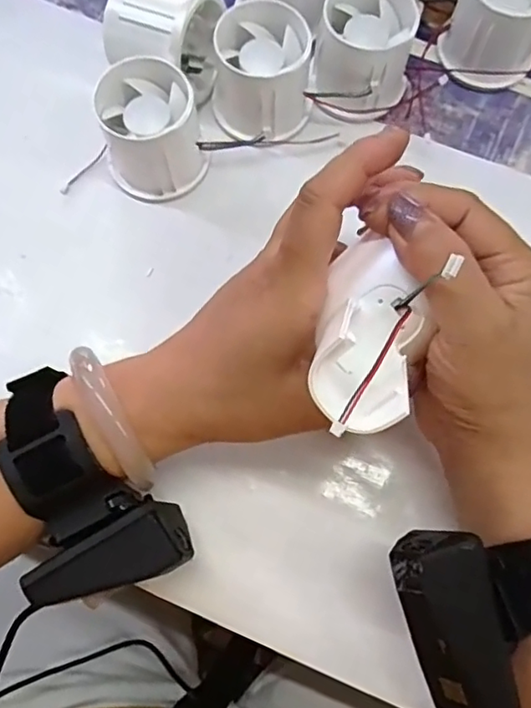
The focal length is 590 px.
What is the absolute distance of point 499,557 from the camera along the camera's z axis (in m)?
0.232

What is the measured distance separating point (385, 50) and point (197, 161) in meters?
0.116

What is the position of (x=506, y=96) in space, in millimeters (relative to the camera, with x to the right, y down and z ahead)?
(147, -157, 366)

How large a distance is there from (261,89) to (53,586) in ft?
0.865

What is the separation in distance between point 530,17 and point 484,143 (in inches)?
2.65

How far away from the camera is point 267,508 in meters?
0.284

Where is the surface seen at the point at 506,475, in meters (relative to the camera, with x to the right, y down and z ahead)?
(0.094, 0.048, 0.230)

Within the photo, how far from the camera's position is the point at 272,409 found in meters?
0.235

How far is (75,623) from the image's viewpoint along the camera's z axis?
44.1 centimetres

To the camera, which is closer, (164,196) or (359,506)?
(359,506)

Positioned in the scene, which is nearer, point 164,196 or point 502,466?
point 502,466

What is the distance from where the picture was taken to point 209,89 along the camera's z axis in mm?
356

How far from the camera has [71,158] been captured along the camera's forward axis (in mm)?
348

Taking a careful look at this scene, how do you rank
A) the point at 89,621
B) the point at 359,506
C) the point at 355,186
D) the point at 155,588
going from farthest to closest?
the point at 89,621
the point at 359,506
the point at 155,588
the point at 355,186

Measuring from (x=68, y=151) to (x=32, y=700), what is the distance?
355 millimetres

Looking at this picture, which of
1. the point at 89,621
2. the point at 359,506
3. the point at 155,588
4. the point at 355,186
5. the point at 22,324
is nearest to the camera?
the point at 355,186

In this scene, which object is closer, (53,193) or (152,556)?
(152,556)

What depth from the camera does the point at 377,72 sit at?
1.073ft

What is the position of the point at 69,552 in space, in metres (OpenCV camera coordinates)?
(-0.083, 0.085, 0.250)

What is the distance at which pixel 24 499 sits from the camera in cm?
23.8

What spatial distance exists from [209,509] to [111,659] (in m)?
0.223

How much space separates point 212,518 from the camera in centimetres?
27.8
